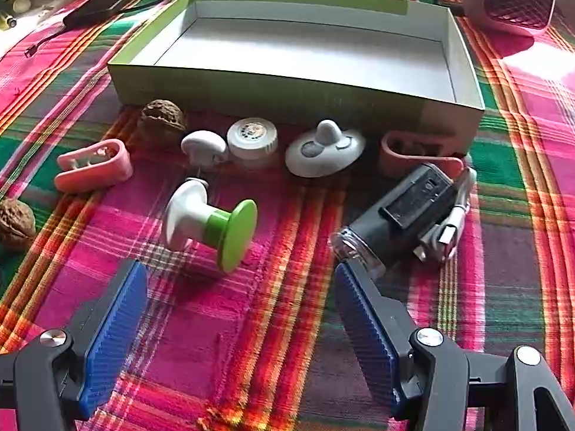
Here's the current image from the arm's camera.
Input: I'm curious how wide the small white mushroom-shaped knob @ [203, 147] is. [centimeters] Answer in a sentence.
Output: Side to side, the width of the small white mushroom-shaped knob @ [203, 147] is about 2.2 cm.
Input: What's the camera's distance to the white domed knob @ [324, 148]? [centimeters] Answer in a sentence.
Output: From the viewpoint of this photo, the white domed knob @ [324, 148] is 17.5 cm away.
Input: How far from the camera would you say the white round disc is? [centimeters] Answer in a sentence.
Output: The range from the camera to the white round disc is 18.8 cm.
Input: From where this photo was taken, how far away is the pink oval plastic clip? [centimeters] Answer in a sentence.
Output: Measured from the camera, the pink oval plastic clip is 19.2 cm away.
